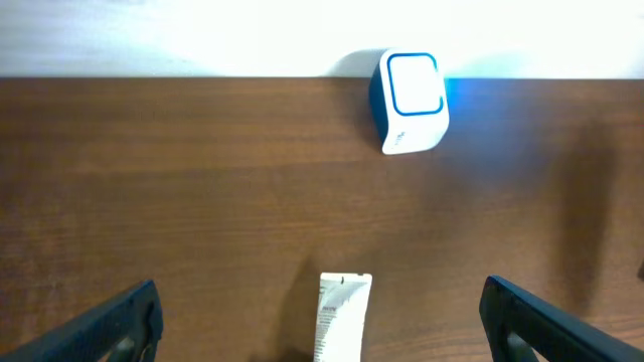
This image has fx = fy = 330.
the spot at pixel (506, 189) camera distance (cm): 49
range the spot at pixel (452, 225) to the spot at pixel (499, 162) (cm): 15
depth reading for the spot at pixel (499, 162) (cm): 51
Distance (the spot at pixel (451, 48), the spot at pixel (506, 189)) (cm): 23
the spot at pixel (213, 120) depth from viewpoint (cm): 46
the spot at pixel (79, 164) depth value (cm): 40
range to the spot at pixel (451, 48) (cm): 50
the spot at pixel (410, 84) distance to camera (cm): 45
